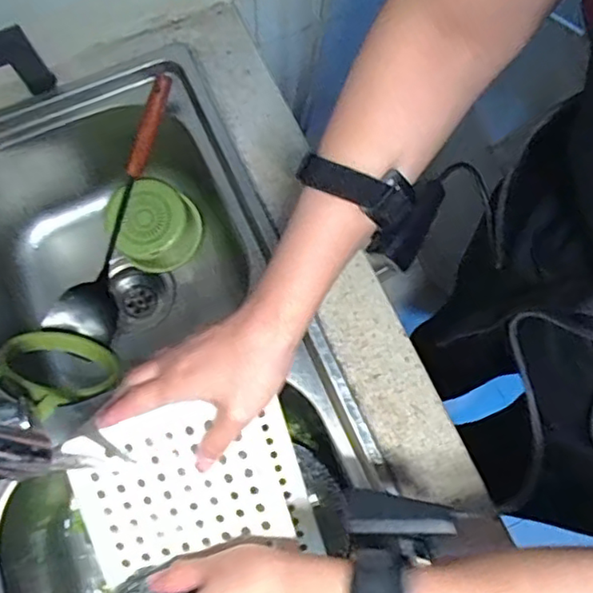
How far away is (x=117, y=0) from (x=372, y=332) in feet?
1.518

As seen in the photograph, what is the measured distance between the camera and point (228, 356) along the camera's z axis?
0.409m

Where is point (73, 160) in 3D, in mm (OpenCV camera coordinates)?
(-279, -170, 748)

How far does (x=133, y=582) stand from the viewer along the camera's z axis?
462mm

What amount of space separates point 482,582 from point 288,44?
0.723m

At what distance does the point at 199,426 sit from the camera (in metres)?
0.451

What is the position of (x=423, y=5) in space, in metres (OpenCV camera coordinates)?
(0.075, -0.171, 0.352)

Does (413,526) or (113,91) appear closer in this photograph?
(413,526)

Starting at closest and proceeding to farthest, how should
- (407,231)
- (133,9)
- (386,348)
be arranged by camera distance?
(407,231) → (386,348) → (133,9)

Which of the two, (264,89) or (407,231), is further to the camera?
(264,89)

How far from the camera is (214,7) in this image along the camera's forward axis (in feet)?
2.371

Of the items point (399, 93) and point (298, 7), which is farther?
point (298, 7)

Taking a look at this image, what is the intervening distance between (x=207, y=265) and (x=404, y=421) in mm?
383

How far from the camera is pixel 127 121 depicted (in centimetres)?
72.9

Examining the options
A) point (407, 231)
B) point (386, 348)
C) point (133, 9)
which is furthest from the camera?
point (133, 9)

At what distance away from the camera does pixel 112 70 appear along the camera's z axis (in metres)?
0.688

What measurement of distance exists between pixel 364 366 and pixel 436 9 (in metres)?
0.345

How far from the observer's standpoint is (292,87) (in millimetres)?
912

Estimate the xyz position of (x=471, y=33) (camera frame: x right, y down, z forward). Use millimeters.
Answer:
(102, -153, 350)

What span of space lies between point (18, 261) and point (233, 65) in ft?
1.277

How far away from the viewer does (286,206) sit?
2.151 feet

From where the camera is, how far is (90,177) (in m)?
0.783

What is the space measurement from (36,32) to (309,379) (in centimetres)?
47.7
